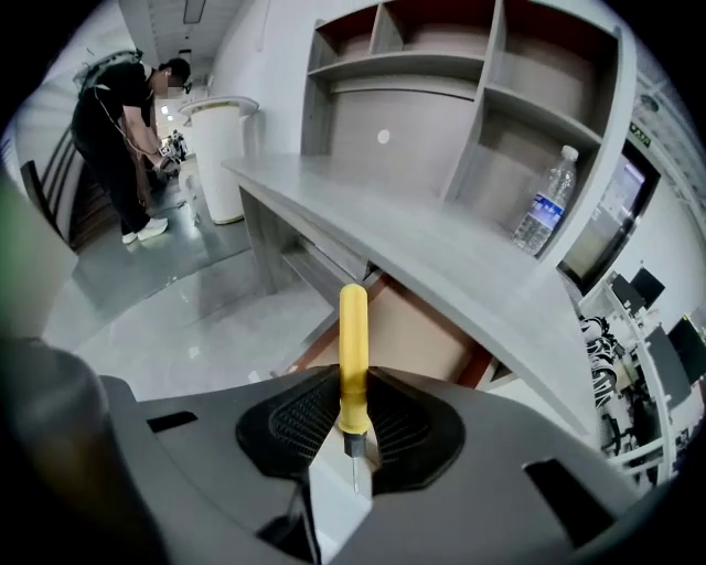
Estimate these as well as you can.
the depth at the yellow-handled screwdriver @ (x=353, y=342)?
10.2 centimetres.
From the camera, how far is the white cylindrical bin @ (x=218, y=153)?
64.1 centimetres.
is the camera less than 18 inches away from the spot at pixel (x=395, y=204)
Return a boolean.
True
